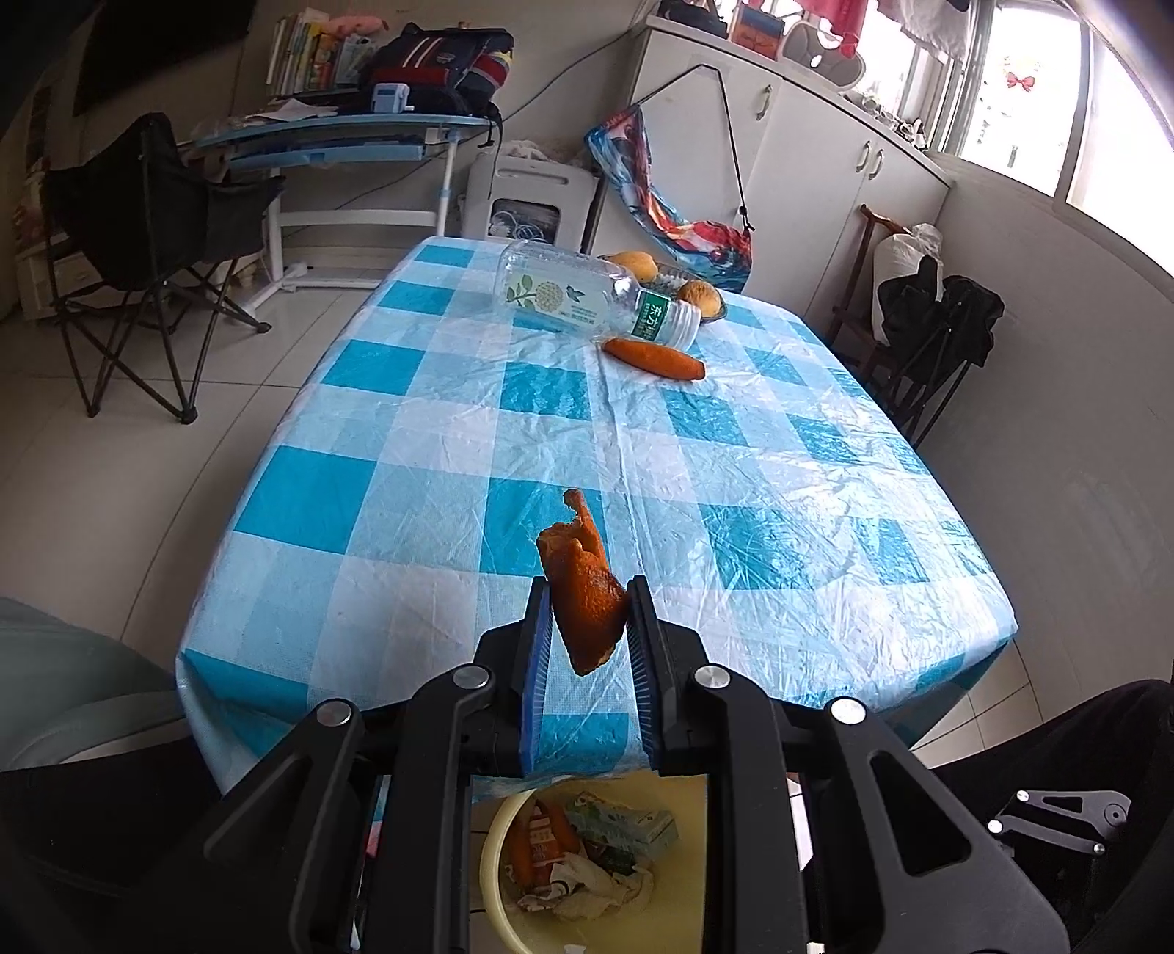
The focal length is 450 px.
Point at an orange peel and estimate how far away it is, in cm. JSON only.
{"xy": [584, 588], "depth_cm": 11.1}
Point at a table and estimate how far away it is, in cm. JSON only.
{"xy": [808, 478], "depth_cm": 27.1}
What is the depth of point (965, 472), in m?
0.999
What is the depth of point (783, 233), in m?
1.167
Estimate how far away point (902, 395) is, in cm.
111.3
